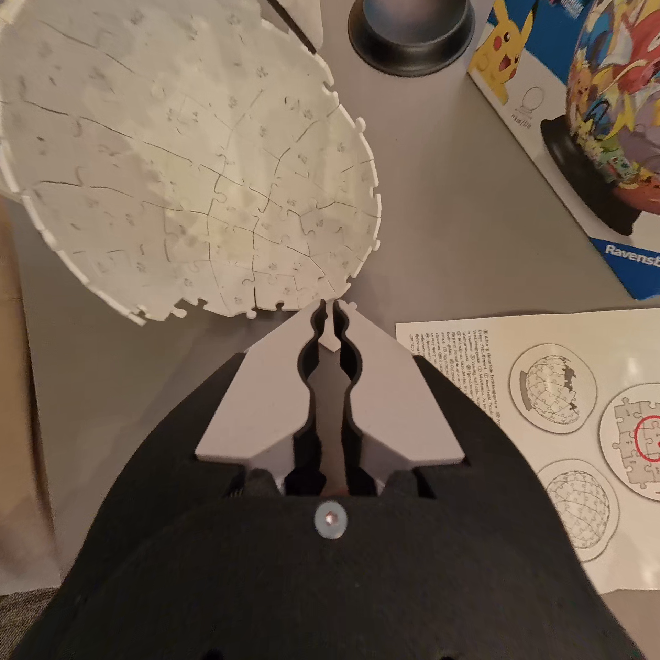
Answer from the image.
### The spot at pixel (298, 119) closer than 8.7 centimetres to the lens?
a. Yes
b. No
b

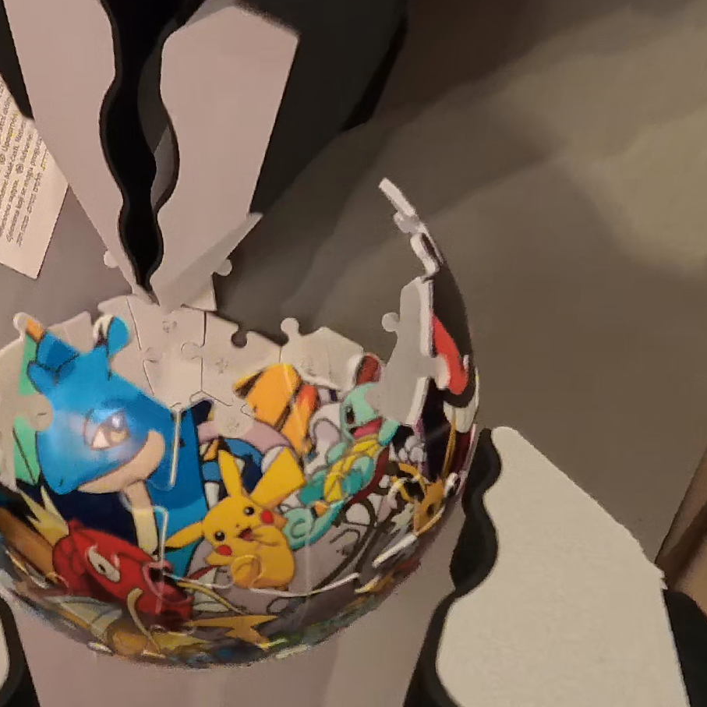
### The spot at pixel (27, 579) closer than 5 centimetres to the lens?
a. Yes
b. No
b

